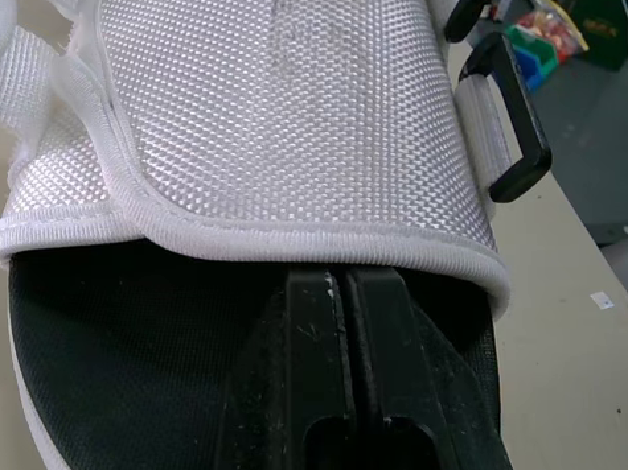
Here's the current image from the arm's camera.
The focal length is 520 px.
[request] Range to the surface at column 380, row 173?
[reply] approx. 0.094 metres
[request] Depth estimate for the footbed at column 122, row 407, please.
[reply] approx. 0.092 metres
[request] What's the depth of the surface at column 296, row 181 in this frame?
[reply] approx. 0.090 metres
